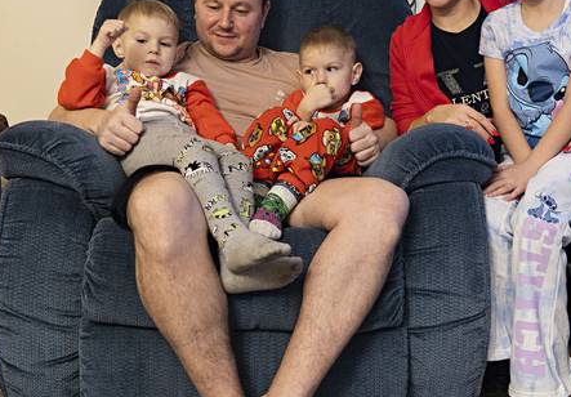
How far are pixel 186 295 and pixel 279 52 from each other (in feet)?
3.09

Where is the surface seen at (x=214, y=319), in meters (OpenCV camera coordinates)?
(-0.13, 0.21, 1.50)

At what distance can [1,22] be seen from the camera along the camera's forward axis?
2.91 meters

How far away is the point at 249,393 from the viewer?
1637 mm

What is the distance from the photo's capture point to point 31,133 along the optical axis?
1.64 metres

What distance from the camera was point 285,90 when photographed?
2068 mm

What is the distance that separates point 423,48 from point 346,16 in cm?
37

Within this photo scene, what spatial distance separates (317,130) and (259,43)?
621mm

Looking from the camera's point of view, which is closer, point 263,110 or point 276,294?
point 276,294

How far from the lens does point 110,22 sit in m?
1.84

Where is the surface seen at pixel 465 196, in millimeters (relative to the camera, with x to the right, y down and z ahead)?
(359, -4, 1650)

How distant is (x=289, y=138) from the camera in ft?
5.76

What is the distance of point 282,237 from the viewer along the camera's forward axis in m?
1.58

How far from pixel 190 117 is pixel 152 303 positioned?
21.0 inches

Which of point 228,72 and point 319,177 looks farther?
point 228,72

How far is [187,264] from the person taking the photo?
58.0 inches

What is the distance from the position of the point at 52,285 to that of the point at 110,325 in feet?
0.47

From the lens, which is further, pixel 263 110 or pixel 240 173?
pixel 263 110

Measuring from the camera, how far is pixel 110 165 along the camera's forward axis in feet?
5.49

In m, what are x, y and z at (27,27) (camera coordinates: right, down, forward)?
(-0.88, -0.59, 2.89)

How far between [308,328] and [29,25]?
6.14 feet
